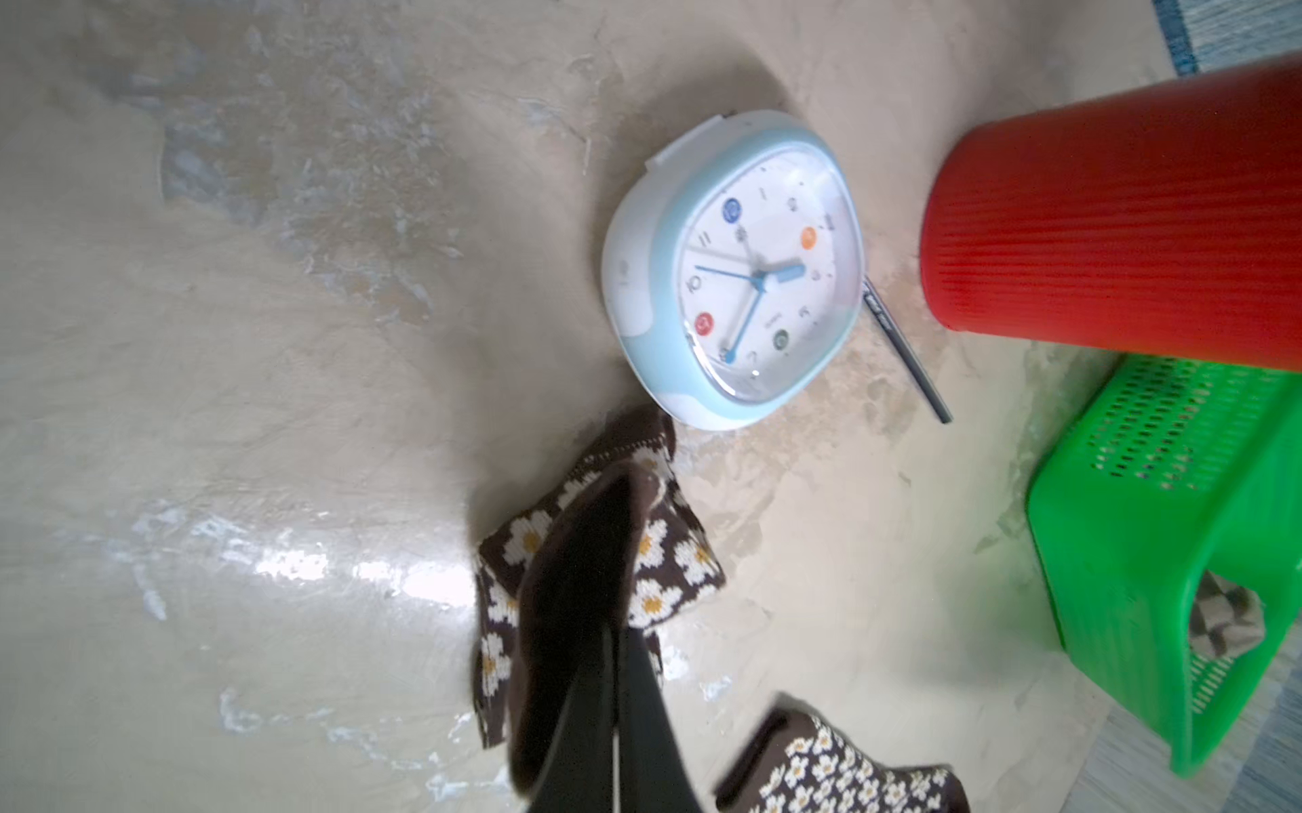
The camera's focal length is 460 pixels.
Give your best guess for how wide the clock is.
I'd put it at 9 centimetres.

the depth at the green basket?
28 centimetres.

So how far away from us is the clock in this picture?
The depth is 14 centimetres.

